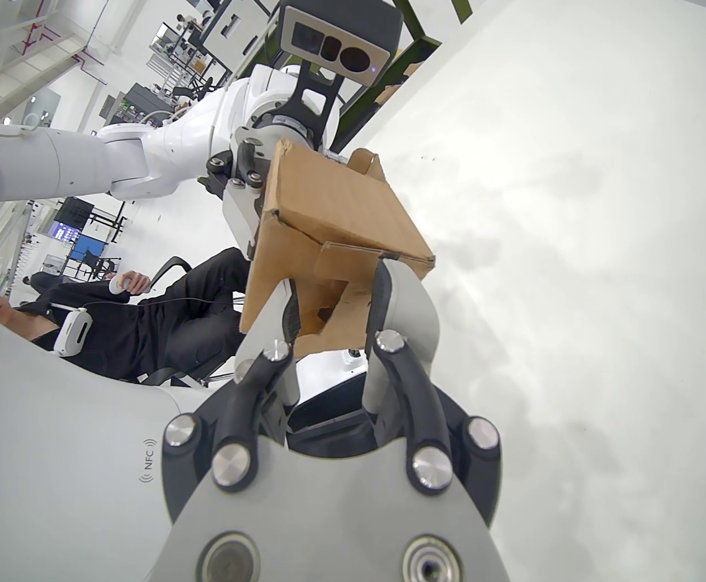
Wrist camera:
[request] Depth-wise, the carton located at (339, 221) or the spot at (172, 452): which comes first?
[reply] The spot at (172, 452).
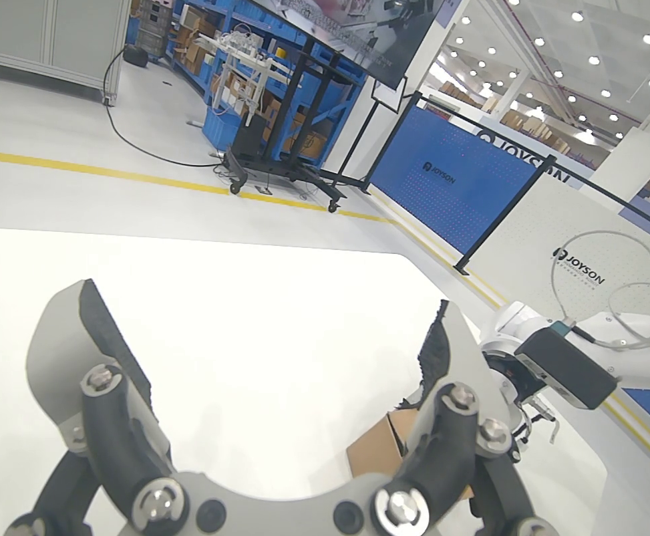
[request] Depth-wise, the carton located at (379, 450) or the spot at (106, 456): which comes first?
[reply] The spot at (106, 456).
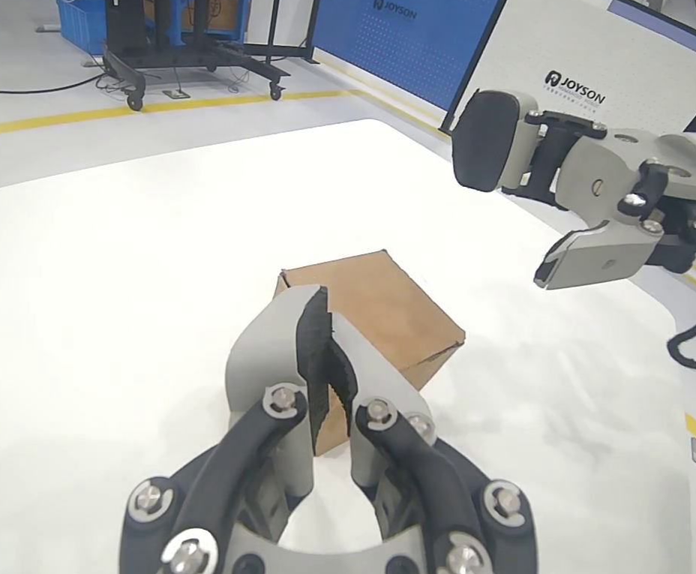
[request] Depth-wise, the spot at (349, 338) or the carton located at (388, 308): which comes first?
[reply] The spot at (349, 338).
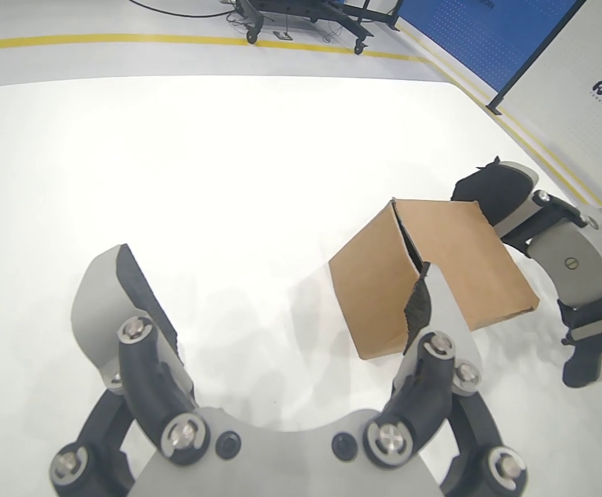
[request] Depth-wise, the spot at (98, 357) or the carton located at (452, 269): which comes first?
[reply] The spot at (98, 357).
